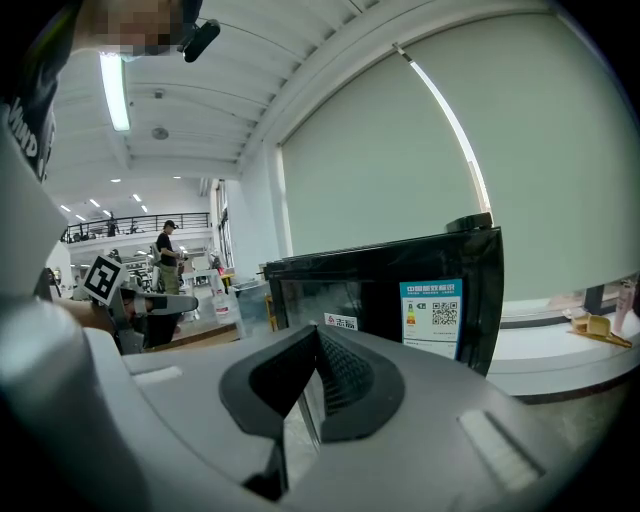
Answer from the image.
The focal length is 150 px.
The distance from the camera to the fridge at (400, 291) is 181 mm.
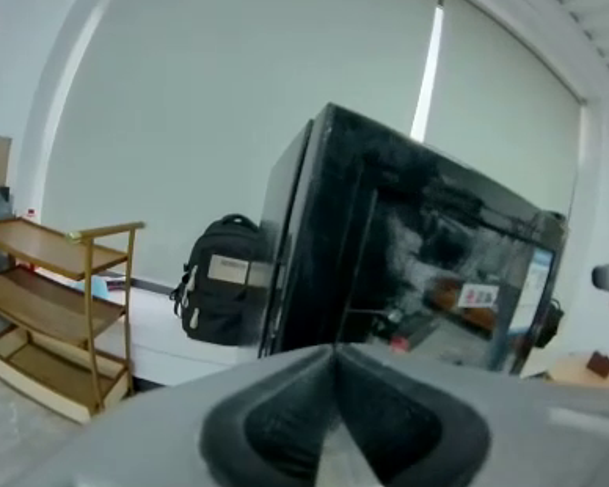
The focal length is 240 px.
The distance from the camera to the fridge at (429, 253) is 163 mm.
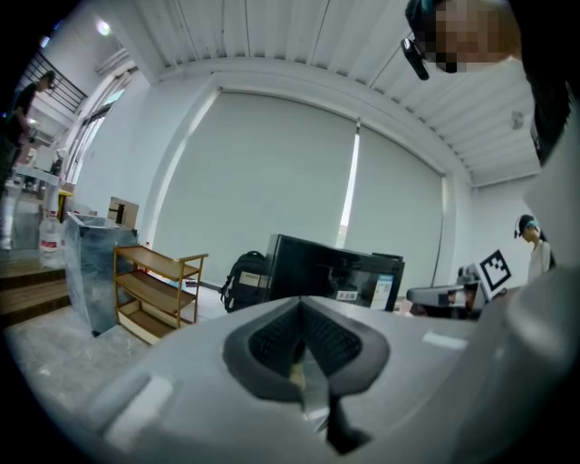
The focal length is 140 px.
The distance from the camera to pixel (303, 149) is 1308 mm.
